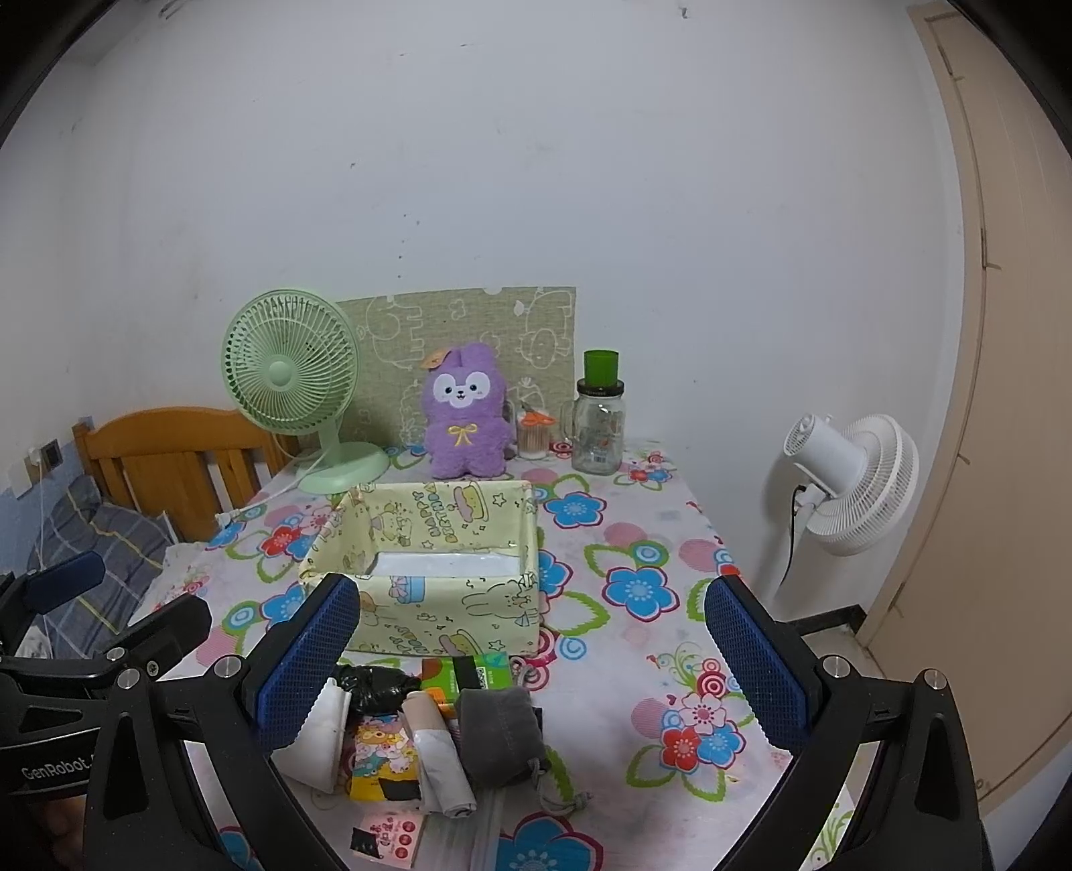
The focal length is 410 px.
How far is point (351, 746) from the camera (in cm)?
24.2
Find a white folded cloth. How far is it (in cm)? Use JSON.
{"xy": [319, 738], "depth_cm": 21.3}
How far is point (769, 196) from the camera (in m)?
0.566
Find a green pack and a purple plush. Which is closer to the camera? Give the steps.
Green pack: at (470, 671), depth ≈ 29.3 cm
Purple plush: at (463, 408), depth ≈ 62.4 cm
Comparison: 29.3 < 62.4
Answer: green pack
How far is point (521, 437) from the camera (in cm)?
68.4
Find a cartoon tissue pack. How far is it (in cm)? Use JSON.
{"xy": [382, 758], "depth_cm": 21.0}
